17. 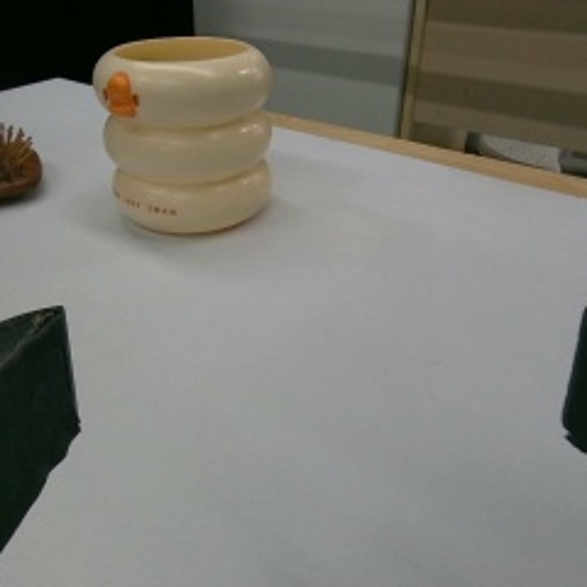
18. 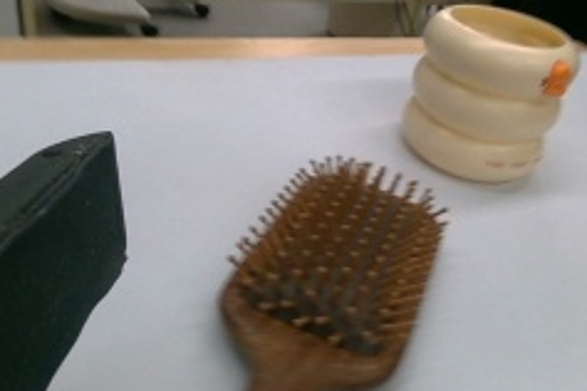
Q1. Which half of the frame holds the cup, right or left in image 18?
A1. right

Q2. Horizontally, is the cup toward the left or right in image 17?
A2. left

